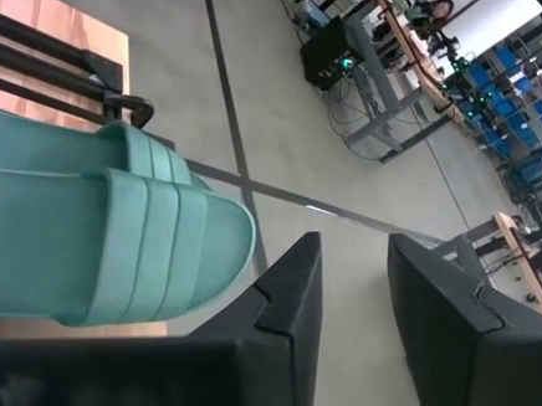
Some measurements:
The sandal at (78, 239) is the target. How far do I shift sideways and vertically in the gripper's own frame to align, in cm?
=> Left by 17.2 cm / down by 7.3 cm.
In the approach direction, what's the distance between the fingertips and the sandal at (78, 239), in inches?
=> 5.3 in.
